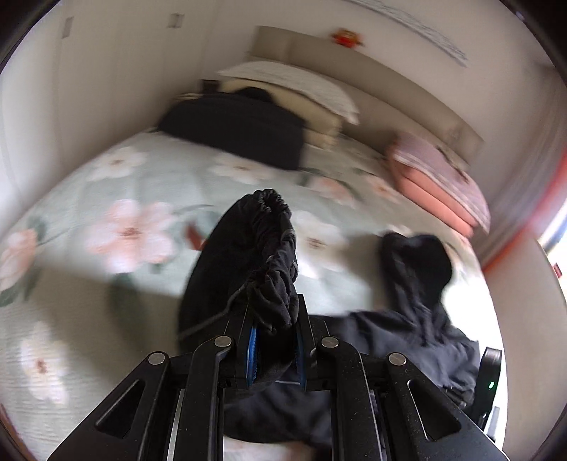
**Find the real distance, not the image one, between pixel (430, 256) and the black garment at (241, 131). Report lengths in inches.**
approximately 28.5 in

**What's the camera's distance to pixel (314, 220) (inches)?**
approximately 22.8 in

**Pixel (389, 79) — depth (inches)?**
approximately 41.4 in

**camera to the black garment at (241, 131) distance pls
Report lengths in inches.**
approximately 27.0 in

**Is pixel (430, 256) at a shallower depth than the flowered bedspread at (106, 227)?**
no

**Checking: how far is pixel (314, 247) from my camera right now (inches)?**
approximately 20.0 in

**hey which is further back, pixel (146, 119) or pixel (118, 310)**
pixel (146, 119)

